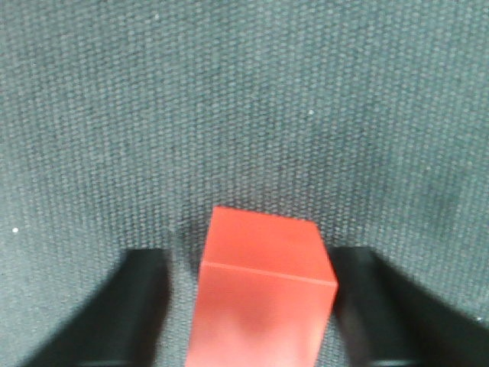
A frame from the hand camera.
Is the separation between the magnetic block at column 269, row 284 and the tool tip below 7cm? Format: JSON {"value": true}
